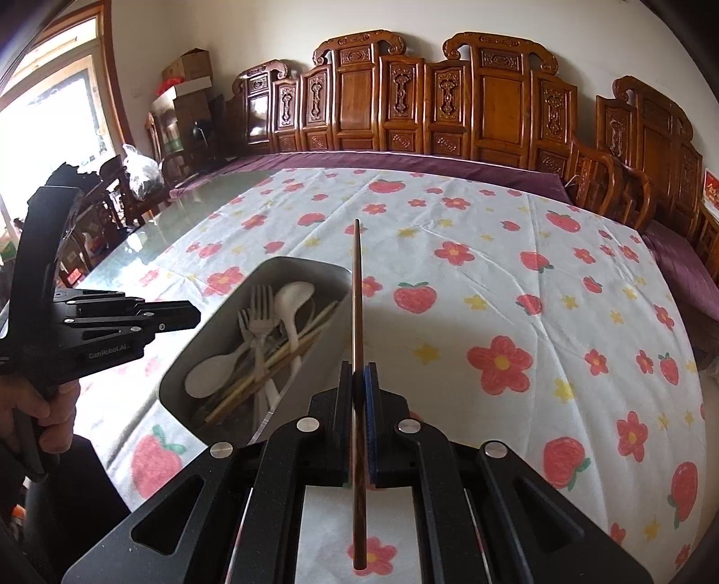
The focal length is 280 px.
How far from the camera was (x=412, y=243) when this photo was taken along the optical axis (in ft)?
1.292

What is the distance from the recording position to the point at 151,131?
126.6cm

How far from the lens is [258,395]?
24.1cm

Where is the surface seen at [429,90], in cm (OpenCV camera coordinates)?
(32.5, -95.9, 94.8)

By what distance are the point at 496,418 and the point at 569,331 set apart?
14.9 cm

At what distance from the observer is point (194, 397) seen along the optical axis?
0.220 metres

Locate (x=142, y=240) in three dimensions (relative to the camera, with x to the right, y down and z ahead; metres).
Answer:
(-0.606, -0.178, 0.591)

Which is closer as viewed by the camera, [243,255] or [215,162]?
[243,255]

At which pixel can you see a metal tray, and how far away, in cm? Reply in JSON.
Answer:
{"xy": [215, 324], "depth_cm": 25.8}

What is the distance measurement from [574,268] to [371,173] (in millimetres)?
511

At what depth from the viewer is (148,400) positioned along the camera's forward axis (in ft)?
0.796

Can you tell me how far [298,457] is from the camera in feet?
0.219

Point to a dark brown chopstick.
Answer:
(357,287)

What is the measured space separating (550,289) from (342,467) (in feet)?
1.156

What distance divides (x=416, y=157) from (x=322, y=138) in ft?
1.898

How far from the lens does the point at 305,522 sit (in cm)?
15.9

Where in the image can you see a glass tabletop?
(170, 234)

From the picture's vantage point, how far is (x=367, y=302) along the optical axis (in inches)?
12.56

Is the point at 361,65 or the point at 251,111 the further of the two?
the point at 251,111

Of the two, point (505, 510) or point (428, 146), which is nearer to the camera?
point (505, 510)
